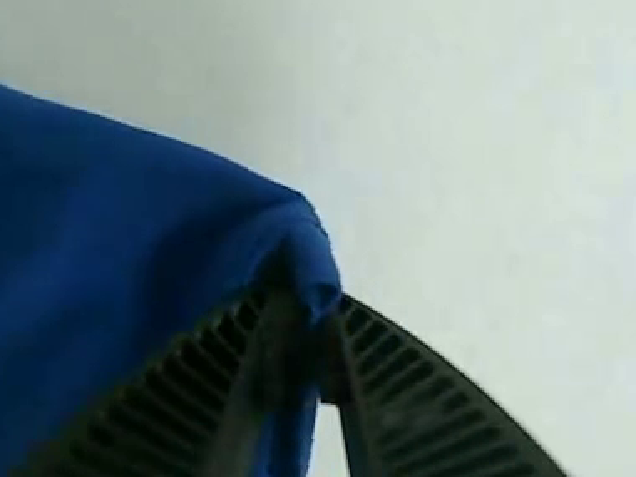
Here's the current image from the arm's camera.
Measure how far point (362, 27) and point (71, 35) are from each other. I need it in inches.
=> ~2.5 in
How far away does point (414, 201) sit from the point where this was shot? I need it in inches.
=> The camera is 6.8 in from point (414, 201).
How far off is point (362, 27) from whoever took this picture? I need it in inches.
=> It's about 6.7 in away.
